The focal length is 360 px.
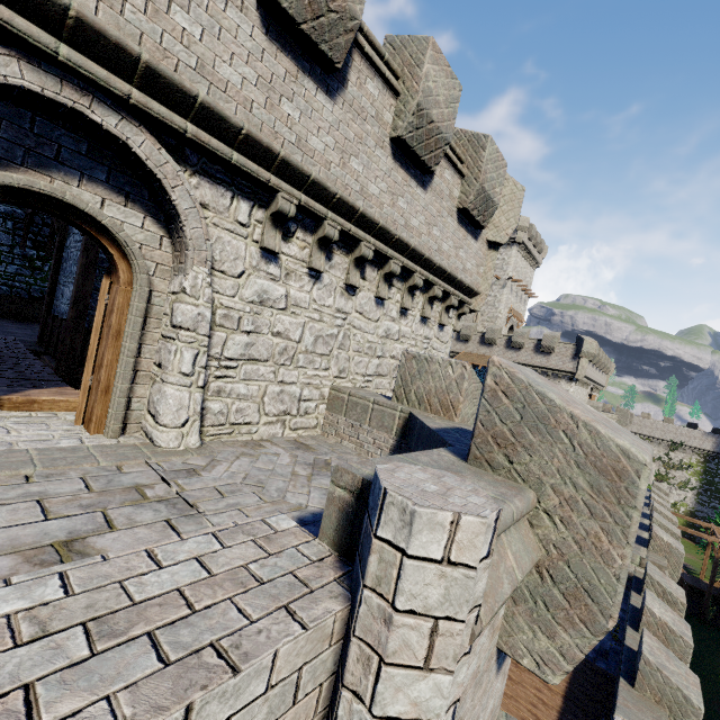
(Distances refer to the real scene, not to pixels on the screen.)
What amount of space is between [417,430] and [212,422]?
3148 millimetres

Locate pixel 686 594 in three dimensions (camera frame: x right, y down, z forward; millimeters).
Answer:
(31773, 22805, 35000)

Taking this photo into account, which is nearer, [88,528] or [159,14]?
[88,528]

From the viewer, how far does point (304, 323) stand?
259 inches

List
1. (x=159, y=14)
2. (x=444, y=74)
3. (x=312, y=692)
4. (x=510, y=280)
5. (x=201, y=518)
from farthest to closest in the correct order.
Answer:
(x=510, y=280) → (x=444, y=74) → (x=159, y=14) → (x=201, y=518) → (x=312, y=692)

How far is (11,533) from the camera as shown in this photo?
2623 mm

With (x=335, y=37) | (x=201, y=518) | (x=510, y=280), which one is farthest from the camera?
(x=510, y=280)

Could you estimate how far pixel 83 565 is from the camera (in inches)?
69.9

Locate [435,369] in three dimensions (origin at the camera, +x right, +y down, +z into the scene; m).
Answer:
(1.31, 0.16, 6.21)

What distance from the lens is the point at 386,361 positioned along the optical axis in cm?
869

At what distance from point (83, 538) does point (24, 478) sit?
127cm

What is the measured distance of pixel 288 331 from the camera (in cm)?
633

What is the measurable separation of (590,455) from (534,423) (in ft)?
1.38

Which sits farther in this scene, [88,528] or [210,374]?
[210,374]

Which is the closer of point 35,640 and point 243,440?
point 35,640

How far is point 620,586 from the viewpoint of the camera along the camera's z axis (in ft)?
8.01

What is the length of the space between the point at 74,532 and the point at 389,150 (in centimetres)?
733

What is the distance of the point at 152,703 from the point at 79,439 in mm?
4360

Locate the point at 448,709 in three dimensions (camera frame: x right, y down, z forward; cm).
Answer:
(42, 166, 171)

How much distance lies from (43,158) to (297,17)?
11.8 feet

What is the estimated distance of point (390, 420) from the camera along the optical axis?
6344 mm

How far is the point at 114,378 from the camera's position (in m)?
4.85

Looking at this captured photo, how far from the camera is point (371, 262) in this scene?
7668 millimetres
